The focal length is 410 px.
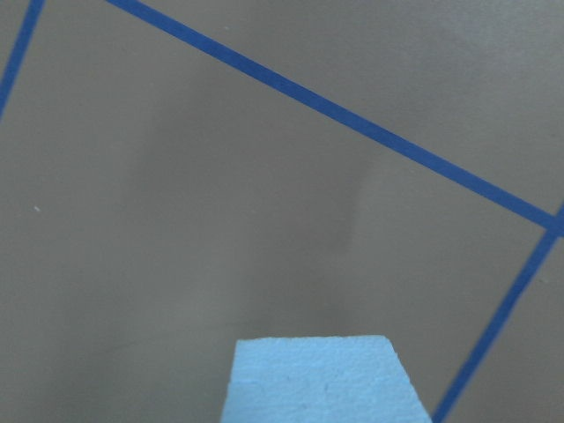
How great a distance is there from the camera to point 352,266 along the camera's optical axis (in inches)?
11.19

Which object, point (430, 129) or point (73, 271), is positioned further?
point (73, 271)

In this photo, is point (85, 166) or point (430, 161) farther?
point (85, 166)

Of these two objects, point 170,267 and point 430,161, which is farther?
point 170,267

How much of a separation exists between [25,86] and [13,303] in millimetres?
164

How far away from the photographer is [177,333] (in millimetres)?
303

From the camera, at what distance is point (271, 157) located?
0.28 metres

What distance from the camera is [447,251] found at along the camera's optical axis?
27.6 centimetres

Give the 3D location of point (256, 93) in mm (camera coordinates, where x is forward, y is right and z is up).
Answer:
(277, -18, 79)

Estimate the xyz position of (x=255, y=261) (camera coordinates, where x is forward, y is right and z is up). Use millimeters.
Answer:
(291, -19, -37)

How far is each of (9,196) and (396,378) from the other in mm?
300

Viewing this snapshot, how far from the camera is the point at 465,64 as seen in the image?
0.860ft

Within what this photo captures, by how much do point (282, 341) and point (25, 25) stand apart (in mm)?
285

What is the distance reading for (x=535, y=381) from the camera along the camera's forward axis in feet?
0.92

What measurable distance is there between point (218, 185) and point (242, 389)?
16.7cm

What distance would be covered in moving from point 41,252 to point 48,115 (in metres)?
0.10

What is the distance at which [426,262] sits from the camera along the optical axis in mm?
279

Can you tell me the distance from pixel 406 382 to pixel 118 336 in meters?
0.24

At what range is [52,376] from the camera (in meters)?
0.32

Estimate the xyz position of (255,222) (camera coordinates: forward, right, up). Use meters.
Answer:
(0.287, -0.019, -0.009)

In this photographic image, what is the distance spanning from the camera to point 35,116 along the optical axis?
294 mm
